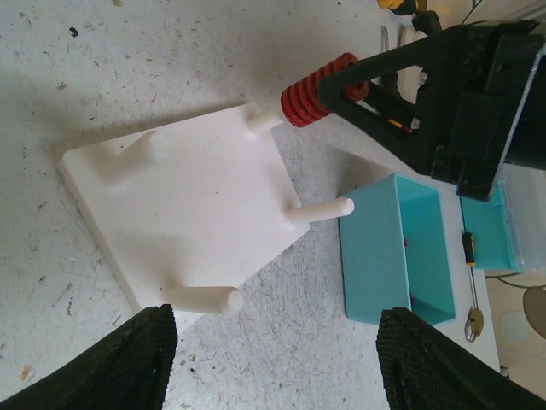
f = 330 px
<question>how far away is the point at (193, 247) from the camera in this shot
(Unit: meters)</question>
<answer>about 0.212 m</answer>
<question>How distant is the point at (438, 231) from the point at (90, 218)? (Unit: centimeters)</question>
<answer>about 33.6 cm</answer>
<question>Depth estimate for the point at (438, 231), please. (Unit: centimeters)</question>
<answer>about 36.4 cm</answer>
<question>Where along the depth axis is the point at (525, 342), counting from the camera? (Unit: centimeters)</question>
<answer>about 67.4 cm</answer>
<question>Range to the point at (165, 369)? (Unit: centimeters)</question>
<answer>about 8.8 cm</answer>
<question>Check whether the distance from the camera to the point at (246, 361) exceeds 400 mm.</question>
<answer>nope</answer>
